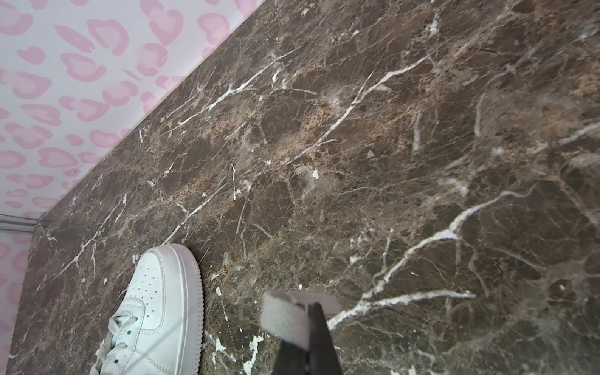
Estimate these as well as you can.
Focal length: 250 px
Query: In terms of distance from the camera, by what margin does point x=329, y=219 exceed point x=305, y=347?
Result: 207 millimeters
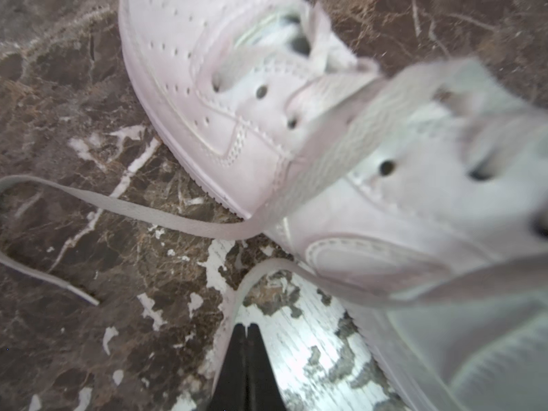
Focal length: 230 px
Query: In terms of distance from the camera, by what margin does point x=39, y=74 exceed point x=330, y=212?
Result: 57 millimeters
